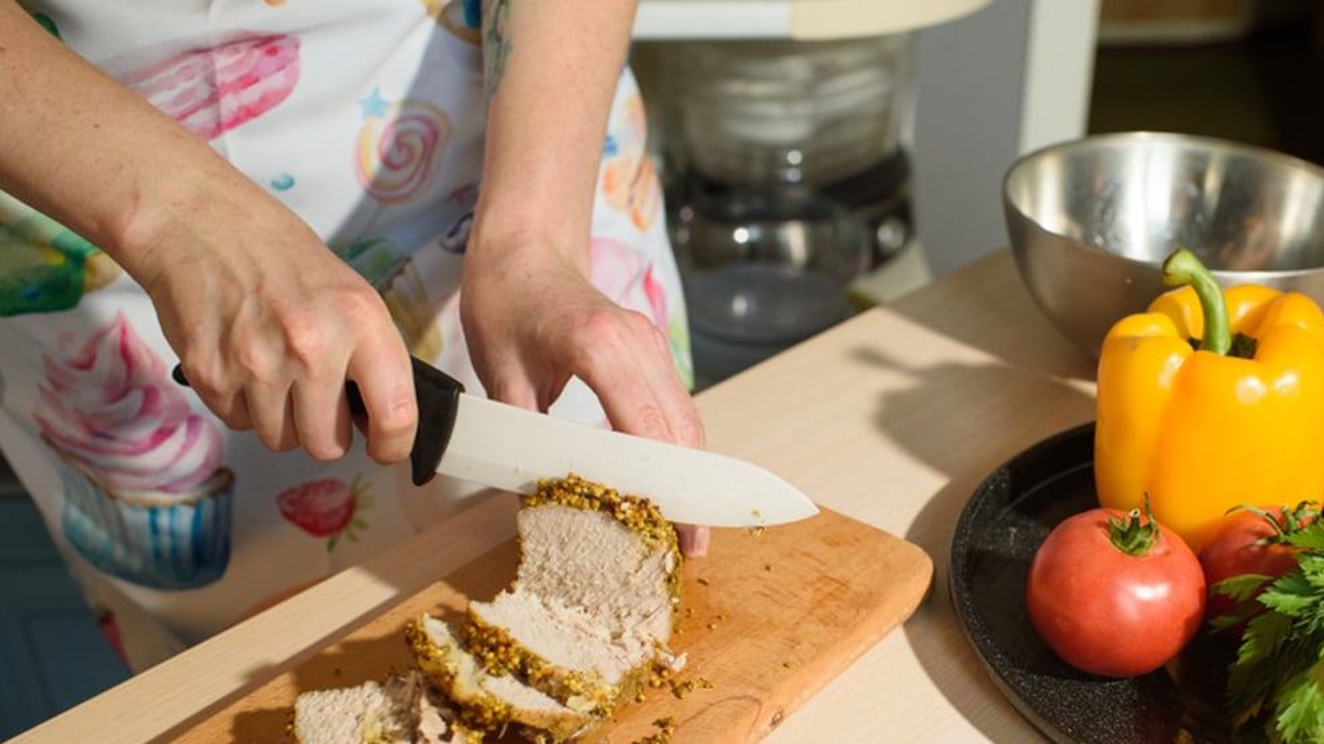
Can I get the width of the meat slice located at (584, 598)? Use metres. ~0.067 metres.
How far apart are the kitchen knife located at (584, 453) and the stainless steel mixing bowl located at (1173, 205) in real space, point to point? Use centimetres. ~41.5 centimetres.
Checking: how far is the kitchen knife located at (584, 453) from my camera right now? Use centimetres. ~79.5 centimetres.
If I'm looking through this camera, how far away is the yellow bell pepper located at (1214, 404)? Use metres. ~0.826 metres.
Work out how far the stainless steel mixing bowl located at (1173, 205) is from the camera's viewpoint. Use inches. ~41.1 inches.
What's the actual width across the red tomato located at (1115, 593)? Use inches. ~2.8 inches.
